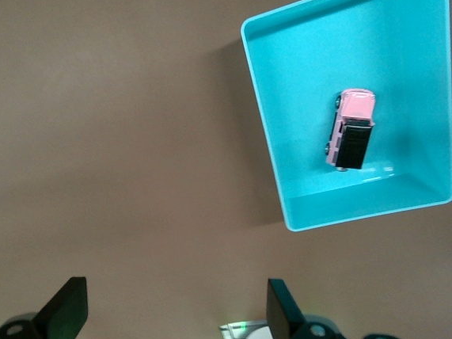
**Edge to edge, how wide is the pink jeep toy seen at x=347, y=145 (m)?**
0.054 m

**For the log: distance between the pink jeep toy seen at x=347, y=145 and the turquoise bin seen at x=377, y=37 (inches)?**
6.5 in

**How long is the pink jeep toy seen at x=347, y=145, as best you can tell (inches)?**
4.9 in

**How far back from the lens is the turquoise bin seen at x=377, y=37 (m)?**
0.446 m

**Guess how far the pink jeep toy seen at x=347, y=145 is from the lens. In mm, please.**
448 mm

